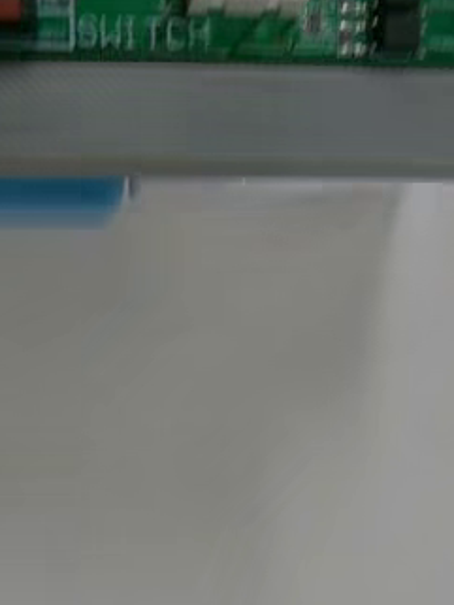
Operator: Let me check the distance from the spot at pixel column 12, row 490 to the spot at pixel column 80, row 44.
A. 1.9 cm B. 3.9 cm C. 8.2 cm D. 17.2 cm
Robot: D
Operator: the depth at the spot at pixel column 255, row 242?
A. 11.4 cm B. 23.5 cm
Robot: B
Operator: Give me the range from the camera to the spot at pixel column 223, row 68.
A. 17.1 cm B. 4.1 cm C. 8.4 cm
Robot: C
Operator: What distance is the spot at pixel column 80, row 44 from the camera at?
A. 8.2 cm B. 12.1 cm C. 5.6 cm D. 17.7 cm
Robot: A
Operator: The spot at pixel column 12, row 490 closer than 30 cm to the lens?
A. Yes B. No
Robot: A
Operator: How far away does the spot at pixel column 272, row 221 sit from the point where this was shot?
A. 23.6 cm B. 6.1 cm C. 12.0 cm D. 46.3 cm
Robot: A
